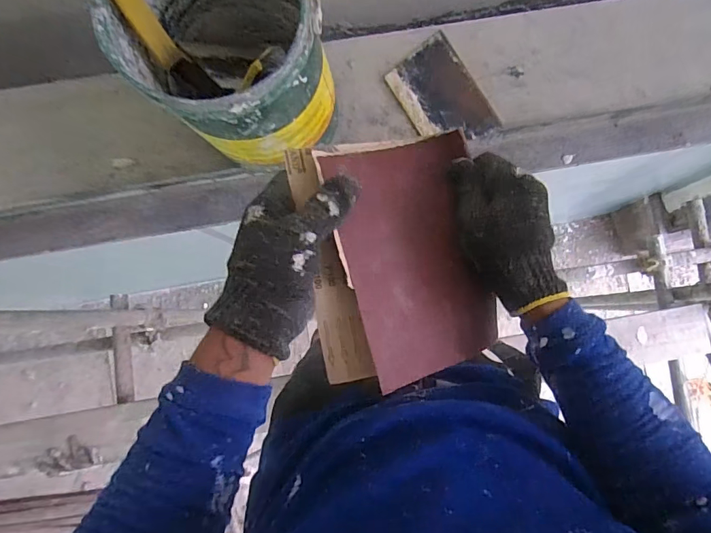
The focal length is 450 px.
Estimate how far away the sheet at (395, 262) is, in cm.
38.7
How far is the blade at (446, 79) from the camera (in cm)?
58.0
